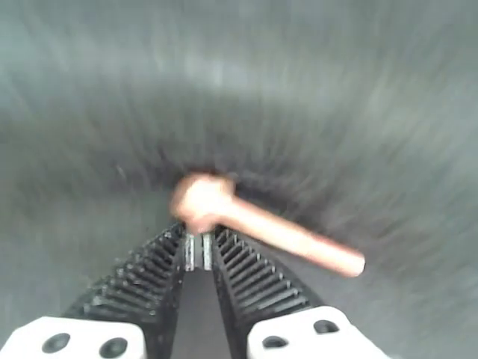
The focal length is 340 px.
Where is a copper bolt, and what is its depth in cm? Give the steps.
Position in the image: (287, 241)
Edge pixels: (172, 196), (333, 240)
Span in the image = sqrt((333 - 172)^2 + (240 - 196)^2) = 167 px
Actual span ≈ 6.5 cm
Depth = focal length * actual span / span in the image = 340 * 6.5 / 167 = 13.2 cm
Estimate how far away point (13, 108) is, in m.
0.112
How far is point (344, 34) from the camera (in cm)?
10.8
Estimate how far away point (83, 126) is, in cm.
11.5
